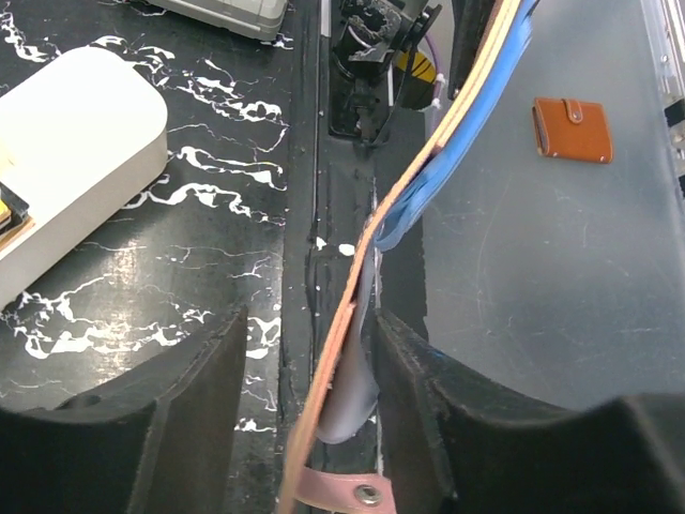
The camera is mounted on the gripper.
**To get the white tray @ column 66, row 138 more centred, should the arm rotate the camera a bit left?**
yes

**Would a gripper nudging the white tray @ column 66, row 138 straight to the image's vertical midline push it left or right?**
right

